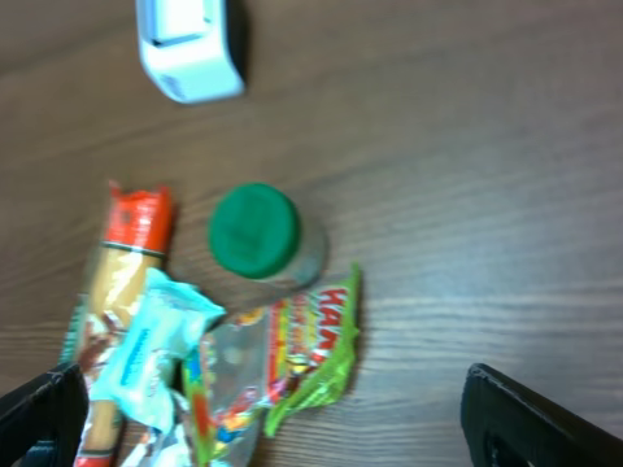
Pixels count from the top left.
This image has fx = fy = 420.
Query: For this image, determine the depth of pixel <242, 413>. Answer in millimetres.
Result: 268
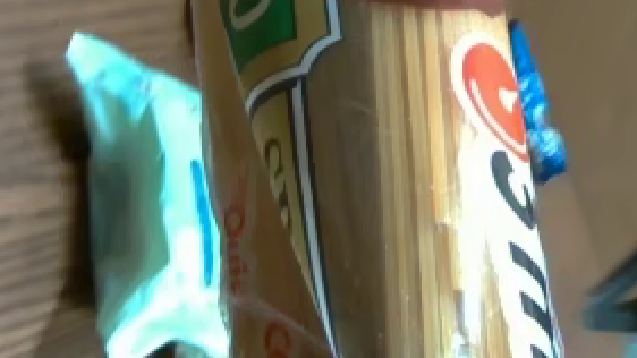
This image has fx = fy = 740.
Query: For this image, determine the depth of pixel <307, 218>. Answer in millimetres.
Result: 83
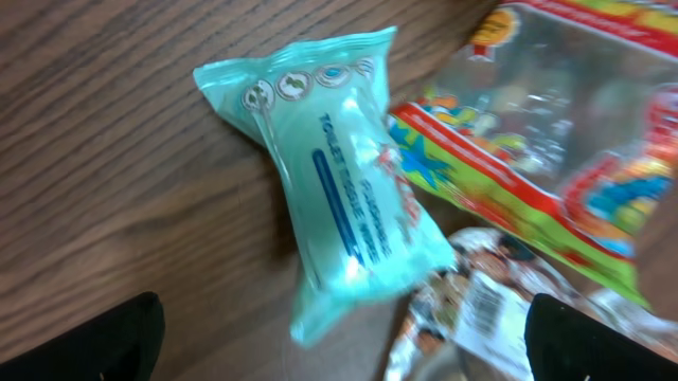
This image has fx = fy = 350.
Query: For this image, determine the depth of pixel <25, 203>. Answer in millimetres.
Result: 154
